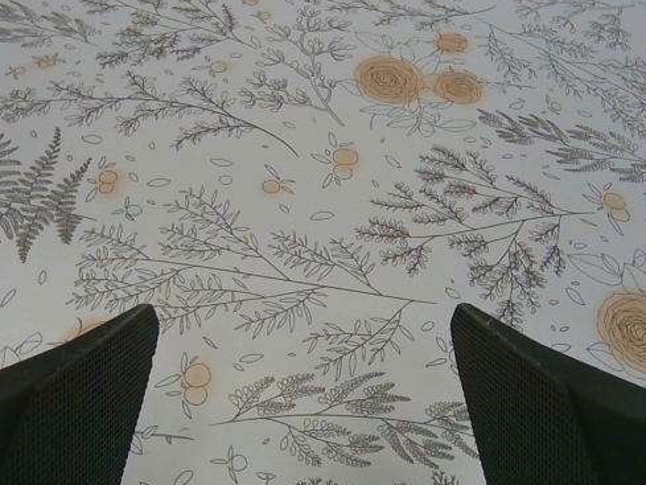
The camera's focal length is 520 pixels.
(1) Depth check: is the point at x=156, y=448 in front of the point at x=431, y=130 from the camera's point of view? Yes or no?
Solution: Yes
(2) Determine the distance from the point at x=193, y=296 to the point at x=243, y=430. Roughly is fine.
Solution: Close to 59 mm.
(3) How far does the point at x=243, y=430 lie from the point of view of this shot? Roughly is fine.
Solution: The point at x=243, y=430 sits about 191 mm away.
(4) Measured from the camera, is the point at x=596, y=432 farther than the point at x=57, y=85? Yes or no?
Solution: No
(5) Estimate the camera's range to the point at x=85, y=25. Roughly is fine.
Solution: Looks like 301 mm.
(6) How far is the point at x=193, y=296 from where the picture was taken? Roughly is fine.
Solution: 217 mm from the camera.
